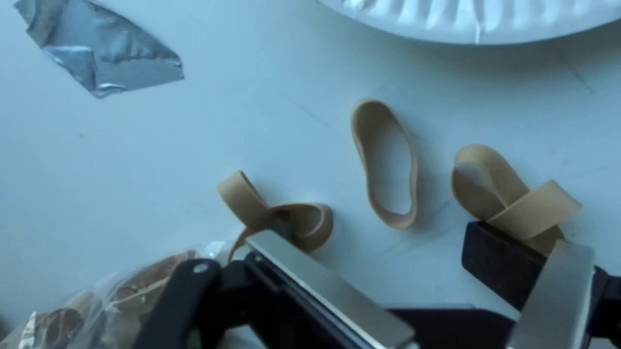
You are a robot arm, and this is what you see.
**Give the pixel coordinates of the plate. (Use "can't see it" if it's out of view.)**
<478, 28>

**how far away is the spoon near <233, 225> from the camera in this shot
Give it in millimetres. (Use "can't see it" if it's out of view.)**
can't see it

